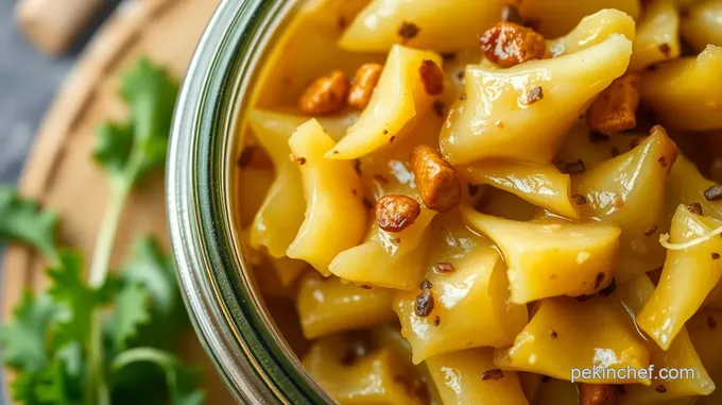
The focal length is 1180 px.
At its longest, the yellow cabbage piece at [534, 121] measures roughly 29 millimetres.
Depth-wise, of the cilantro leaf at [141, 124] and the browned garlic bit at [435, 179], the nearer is the browned garlic bit.
